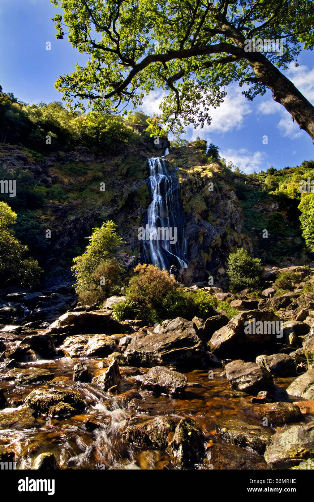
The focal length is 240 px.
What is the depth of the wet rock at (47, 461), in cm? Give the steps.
Endpoints: (31, 467), (59, 467)
Actual size: about 36.4 cm
Size in pixels = 59 - 31 = 28 px
Distance = focal length * actual size / size in pixels = 240 * 36.4 / 28 = 312.0 cm
